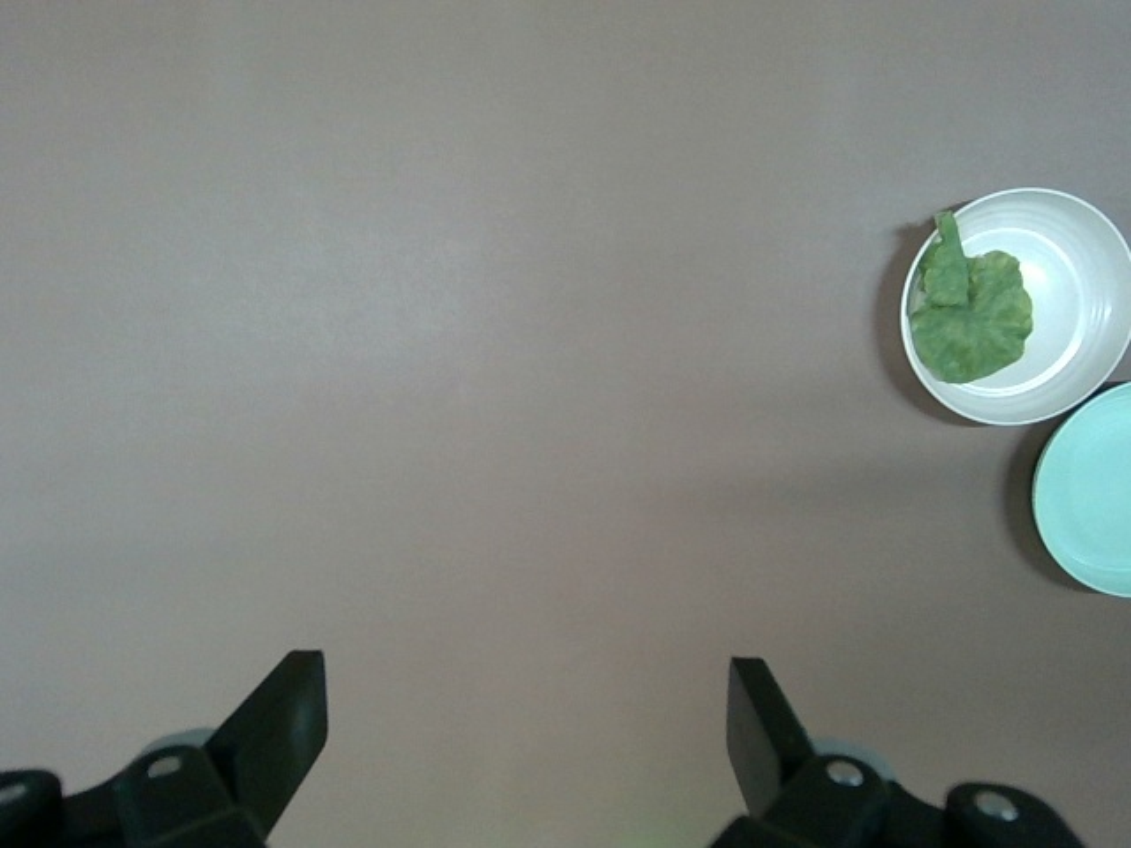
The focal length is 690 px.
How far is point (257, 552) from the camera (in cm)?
65.1
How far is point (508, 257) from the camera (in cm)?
60.6
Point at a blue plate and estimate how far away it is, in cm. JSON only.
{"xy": [1082, 484], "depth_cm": 60.6}
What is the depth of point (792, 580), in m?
0.641
